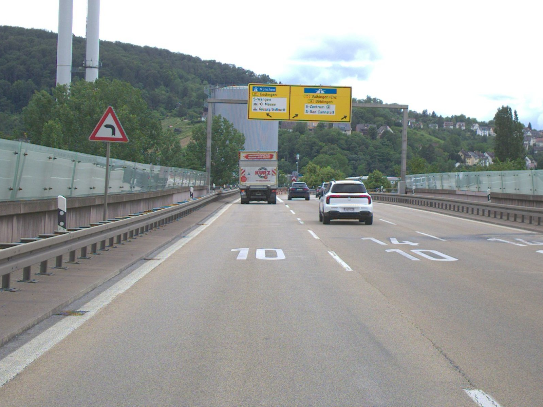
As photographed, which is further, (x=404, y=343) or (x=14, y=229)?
(x=14, y=229)

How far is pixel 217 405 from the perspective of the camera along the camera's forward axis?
322 inches

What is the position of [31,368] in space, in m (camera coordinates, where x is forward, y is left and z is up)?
(9.67, 1.99, -1.36)

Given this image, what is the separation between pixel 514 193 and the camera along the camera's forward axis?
171 ft

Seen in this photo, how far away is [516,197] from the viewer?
52.2m

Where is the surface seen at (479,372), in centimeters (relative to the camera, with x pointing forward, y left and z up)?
(965, -172, -140)

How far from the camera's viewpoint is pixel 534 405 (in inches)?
323

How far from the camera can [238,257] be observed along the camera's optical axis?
80.7ft

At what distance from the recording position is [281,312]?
558 inches

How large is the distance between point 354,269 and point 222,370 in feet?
37.5

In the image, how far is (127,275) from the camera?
63.8ft

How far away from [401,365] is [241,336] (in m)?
2.31

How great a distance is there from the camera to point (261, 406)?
26.7 feet

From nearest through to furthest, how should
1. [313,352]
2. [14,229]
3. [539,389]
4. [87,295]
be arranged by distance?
[539,389] → [313,352] → [87,295] → [14,229]

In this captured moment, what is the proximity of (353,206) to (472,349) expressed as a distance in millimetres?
31490

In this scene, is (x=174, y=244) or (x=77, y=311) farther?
(x=174, y=244)

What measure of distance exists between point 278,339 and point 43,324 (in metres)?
2.60

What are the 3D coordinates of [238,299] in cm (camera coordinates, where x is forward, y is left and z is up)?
(1557, 45, -128)

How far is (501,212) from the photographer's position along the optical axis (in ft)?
168

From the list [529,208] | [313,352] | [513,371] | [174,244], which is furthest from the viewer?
[529,208]

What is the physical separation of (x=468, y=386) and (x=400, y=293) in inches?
296

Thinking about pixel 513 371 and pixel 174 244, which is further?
pixel 174 244

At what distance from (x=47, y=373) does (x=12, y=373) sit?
11.2 inches
